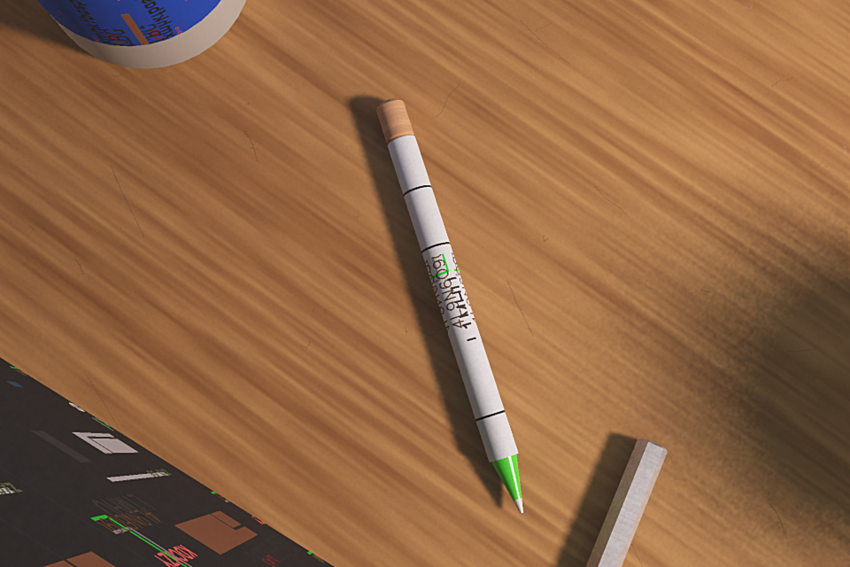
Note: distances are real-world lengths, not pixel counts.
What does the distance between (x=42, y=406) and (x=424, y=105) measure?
0.12 m

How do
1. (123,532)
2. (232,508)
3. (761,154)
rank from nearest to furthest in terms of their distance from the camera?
(123,532) < (232,508) < (761,154)

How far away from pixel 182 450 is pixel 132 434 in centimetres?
1.3

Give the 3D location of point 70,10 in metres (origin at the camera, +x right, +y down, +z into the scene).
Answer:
(-0.082, -0.064, 0.229)

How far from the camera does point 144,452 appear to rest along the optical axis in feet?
0.78

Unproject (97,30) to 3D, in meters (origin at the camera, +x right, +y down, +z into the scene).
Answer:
(-0.079, -0.061, 0.238)

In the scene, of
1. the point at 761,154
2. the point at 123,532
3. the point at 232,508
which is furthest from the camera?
the point at 761,154

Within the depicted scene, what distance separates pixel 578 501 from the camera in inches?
9.57

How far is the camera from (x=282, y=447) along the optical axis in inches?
9.65

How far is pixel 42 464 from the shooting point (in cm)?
16.7

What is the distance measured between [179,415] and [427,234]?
0.08 m

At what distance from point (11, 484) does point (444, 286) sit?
0.12 metres

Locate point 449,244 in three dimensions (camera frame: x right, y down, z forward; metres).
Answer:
(0.006, -0.010, 0.248)

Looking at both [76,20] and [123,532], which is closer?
[123,532]

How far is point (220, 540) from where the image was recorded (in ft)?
0.63

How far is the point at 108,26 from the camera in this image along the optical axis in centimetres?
23.5

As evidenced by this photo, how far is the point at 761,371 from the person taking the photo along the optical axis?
0.25m

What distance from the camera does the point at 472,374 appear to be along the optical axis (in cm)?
24.1

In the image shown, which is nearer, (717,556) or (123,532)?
(123,532)

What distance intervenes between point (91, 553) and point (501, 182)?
0.498ft

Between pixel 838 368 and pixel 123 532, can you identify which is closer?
pixel 123 532

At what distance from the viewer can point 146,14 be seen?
9.12 inches

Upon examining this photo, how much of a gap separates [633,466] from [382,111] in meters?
0.11
